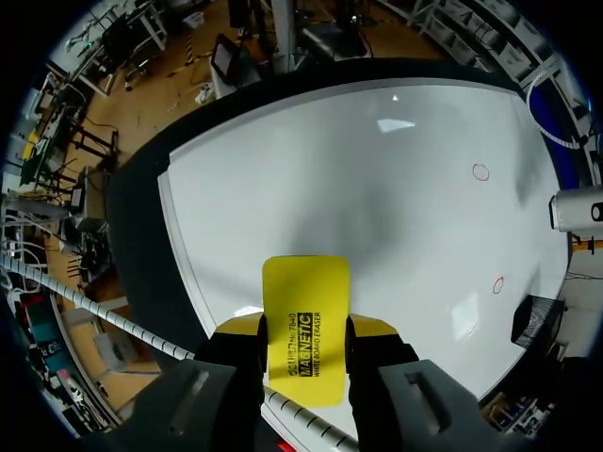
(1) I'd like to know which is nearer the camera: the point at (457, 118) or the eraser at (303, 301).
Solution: Of the point at (457, 118) and the eraser at (303, 301), the shallower in depth is the eraser at (303, 301).
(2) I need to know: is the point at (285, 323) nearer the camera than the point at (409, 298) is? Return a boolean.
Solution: true
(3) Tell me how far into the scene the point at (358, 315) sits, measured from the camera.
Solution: The picture puts the point at (358, 315) at a depth of 94 mm.
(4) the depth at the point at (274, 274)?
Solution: The depth of the point at (274, 274) is 96 mm.
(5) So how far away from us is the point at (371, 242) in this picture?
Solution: In this image, the depth of the point at (371, 242) is roughly 177 mm.
